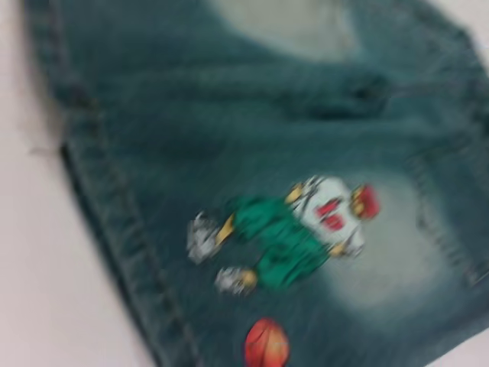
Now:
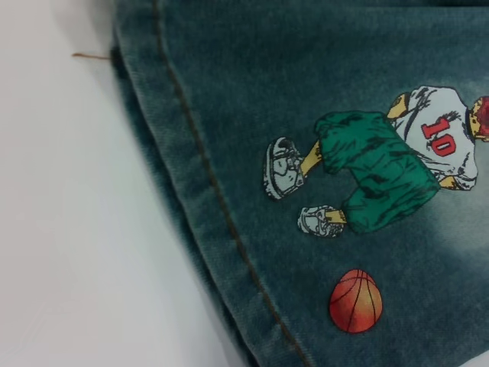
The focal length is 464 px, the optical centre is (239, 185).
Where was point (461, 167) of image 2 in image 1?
[349, 238]
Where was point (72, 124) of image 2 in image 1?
[26, 203]
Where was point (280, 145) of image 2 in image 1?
[199, 219]
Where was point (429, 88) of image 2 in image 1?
[319, 177]
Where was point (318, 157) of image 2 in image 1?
[232, 228]
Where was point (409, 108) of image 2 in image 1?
[304, 193]
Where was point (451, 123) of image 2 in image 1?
[339, 205]
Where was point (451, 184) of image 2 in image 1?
[341, 251]
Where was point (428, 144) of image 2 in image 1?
[320, 221]
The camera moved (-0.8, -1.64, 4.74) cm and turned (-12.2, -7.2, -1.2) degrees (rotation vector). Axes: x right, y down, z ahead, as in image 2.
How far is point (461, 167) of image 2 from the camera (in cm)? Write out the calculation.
In image 1: (349, 238)
Lens distortion: small
Corrected for the turn = (349, 238) rotated by (12.2, 7.2, 1.2) degrees = (413, 142)
Parallax in x = 413 - 461 = -48 px
Pixels from centre = 413 - 239 = 174 px
Depth = (focal length · move right - pixels from centre · move ahead) / parallax = (464 · (-0.8) - 174 · 4.74) / (-48) = (-371.2 - 824.76) / (-48) = -1195.96 / (-48) = 24.9 cm
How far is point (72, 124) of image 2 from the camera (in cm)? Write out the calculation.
In image 1: (26, 203)
Lens distortion: small
Corrected for the turn = (26, 203) rotated by (12.2, 7.2, 1.2) degrees = (91, 101)
Parallax in y = 101 - 124 = -23 px
Pixels from centre = 101 - 185 = -84 px
Depth = (focal length · move down - pixels from centre · move ahead) / parallax = (464 · (-1.64) - (-84) · 4.74) / (-23) = (-760.96 - (-398.16)) / (-23) = -362.8 / (-23) = 15.8 cm
